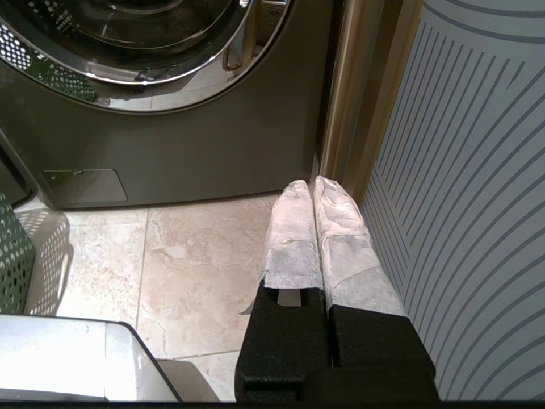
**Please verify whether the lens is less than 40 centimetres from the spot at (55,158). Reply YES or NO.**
NO.

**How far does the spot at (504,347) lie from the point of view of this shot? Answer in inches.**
8.5 inches.

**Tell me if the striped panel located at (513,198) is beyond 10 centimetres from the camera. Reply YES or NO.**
YES.

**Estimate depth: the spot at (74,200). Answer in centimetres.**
88.7 centimetres.

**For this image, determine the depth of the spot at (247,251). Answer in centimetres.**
86.7 centimetres.

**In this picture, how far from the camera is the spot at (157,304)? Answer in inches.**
30.5 inches.

